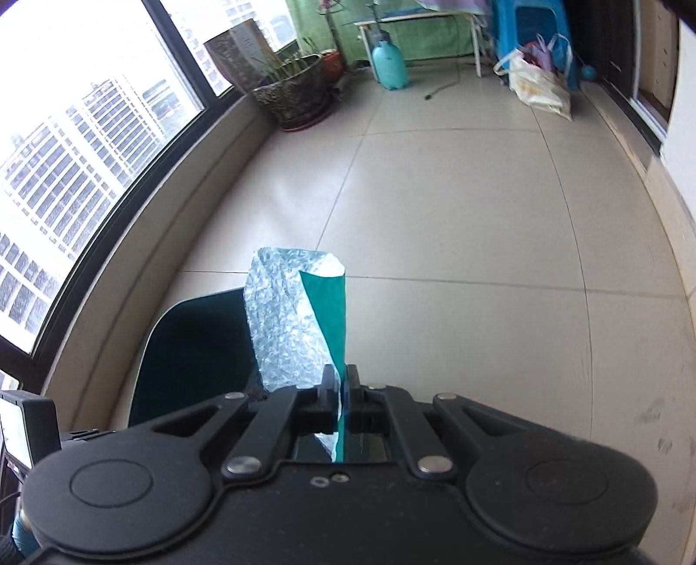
[request] Estimate, in the real 3D scene, the distance from pixel 95,207 to pixel 544,234. Use a full sentence.
[reply] The actual distance between pixel 95,207 and pixel 544,234 is close to 45.3 inches.
[request] Between pixel 543,410 and the teal sprayer bottle, which is nearer the lens? Use a full sentence.
[reply] From the camera's viewpoint, the closer of the teal sprayer bottle and pixel 543,410 is pixel 543,410.
[request] Can you see the potted plant? Yes or no?
[reply] Yes.
[request] How much distance separates the camera from the white shopping bag? Use a full sentence.
[reply] The white shopping bag has a depth from the camera of 28.5 inches.
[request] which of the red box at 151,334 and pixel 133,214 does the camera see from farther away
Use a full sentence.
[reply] I can't answer that: there isn't a red box in the photo.
